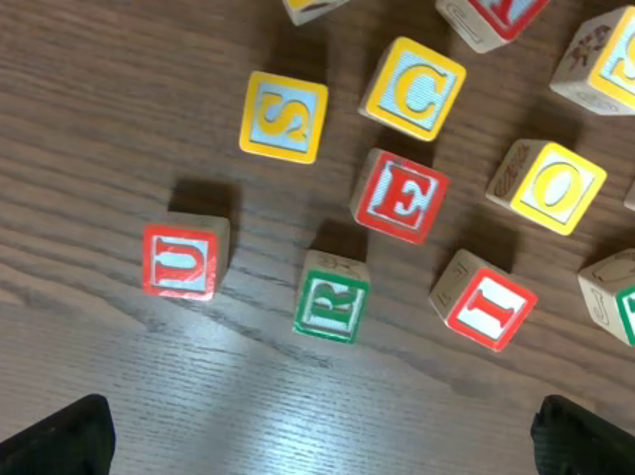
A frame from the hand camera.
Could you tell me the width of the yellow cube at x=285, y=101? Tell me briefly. 3.0 centimetres
